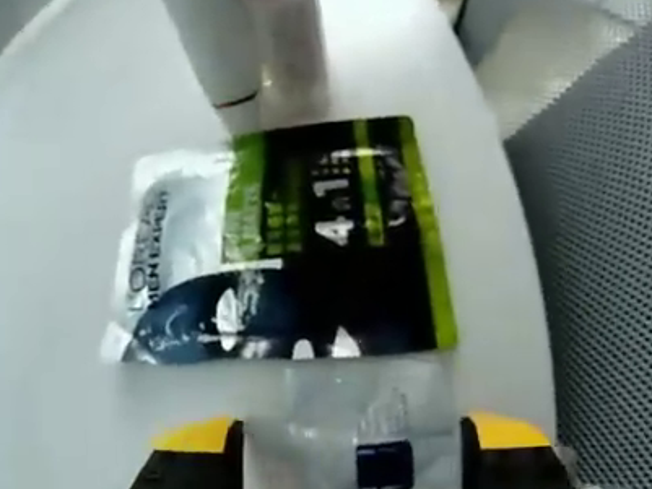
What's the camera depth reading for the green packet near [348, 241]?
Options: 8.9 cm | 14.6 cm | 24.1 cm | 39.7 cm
14.6 cm
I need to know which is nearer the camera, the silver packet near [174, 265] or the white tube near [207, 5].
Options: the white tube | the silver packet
the white tube
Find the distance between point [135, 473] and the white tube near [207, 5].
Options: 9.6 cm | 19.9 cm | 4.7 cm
19.9 cm
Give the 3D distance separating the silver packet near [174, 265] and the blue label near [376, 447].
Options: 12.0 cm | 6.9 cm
12.0 cm
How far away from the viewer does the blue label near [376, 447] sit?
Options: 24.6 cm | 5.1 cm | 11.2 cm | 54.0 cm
11.2 cm
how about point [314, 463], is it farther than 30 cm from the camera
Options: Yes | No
No
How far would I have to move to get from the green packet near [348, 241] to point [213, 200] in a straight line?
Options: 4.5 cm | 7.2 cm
7.2 cm
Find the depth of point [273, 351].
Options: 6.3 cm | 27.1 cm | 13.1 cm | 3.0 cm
13.1 cm
